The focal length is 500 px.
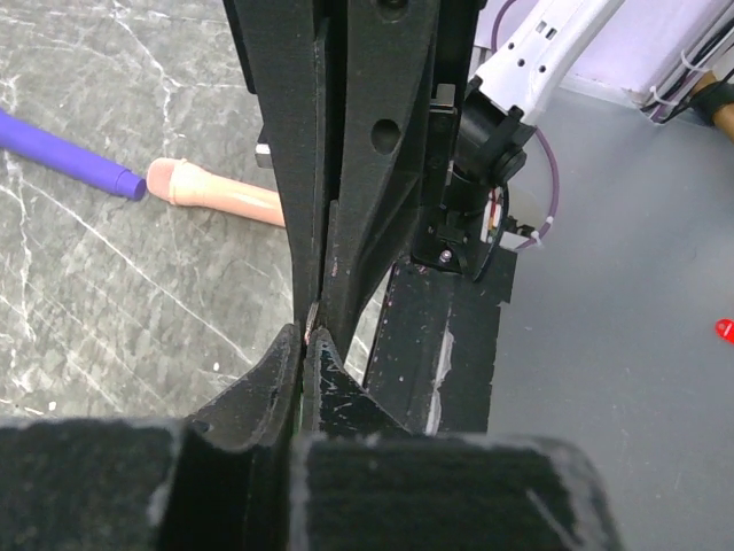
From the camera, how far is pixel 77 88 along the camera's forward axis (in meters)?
0.58

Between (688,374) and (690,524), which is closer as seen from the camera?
(690,524)

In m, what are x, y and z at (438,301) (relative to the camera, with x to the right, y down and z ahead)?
(0.072, 0.026, 0.513)

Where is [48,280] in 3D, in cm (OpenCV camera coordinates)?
(-31.1, 0.5, 45.8)

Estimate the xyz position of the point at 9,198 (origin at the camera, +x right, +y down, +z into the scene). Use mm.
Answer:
(-380, -83, 495)

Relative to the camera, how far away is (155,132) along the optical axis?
56.8 cm

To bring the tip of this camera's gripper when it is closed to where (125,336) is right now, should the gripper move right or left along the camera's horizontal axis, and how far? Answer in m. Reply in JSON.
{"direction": "left", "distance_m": 0.208}

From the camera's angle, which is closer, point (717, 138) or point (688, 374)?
point (688, 374)

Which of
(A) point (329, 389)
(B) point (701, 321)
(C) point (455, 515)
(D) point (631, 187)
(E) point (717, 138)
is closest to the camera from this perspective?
(C) point (455, 515)

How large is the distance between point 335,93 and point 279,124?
0.02m

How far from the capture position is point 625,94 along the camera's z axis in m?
0.72

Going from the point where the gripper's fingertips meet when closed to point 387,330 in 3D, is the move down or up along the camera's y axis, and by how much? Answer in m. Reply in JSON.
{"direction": "down", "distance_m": 0.035}

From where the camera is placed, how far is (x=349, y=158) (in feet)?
0.46

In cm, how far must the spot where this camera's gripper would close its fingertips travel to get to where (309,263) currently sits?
2.2

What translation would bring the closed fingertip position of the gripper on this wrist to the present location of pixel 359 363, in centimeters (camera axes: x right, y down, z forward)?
(1.0, 6.5, 32.3)

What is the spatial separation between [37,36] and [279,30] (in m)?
0.69

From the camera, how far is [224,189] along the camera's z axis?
501 millimetres

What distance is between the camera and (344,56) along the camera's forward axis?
0.448ft

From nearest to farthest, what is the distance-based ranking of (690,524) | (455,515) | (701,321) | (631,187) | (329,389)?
(455,515) → (329,389) → (690,524) → (701,321) → (631,187)

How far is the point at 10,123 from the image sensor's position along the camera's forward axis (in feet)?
1.64

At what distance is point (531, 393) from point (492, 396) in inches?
1.56

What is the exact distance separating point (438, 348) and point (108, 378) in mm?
307

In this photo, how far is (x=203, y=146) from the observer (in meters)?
0.57

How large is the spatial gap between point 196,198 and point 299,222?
392 mm

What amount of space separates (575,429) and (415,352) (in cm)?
16.2

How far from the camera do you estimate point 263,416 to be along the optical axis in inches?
3.17

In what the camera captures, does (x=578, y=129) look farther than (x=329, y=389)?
Yes
